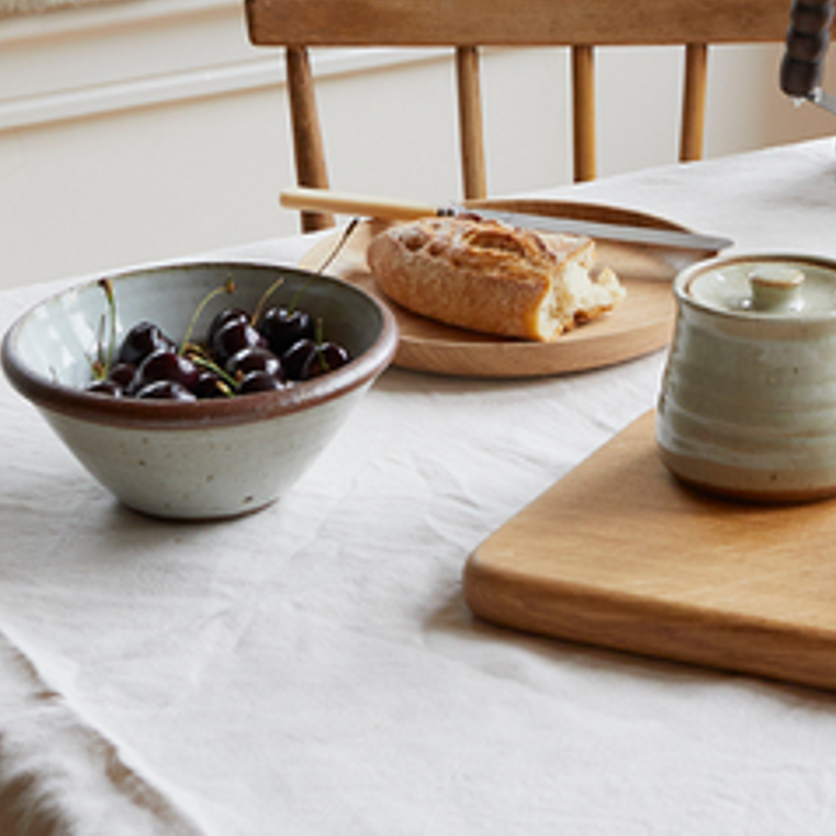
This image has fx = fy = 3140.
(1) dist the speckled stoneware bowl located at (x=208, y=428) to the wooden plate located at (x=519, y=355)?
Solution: about 0.22m
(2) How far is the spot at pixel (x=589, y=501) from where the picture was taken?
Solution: about 1.34m
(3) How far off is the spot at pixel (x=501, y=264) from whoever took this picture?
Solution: about 1.51m
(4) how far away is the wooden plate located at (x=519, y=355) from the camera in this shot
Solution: about 1.48m
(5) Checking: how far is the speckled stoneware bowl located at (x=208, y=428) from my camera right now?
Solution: about 1.30m
